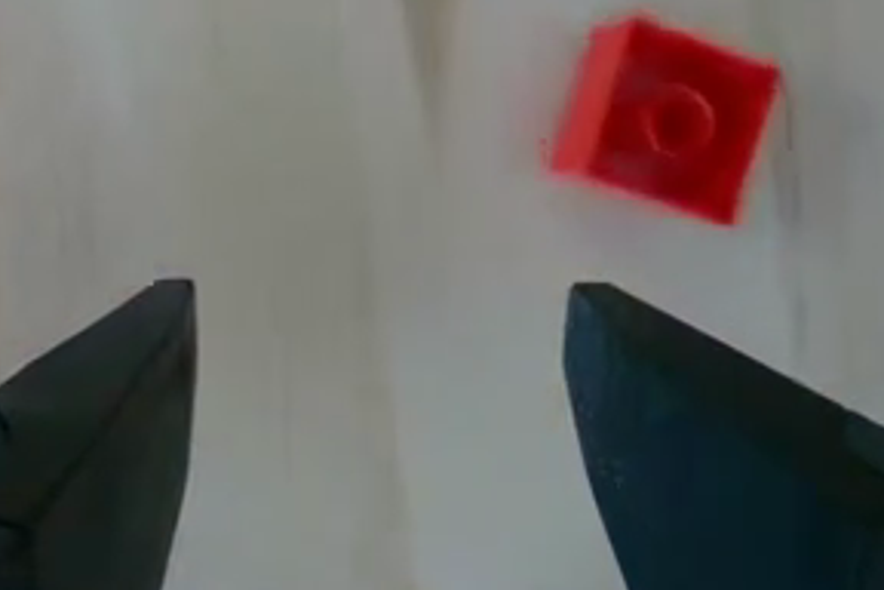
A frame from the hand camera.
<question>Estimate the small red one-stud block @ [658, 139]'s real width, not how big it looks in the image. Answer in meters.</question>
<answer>0.036 m</answer>
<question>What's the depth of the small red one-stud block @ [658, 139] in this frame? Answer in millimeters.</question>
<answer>184 mm</answer>
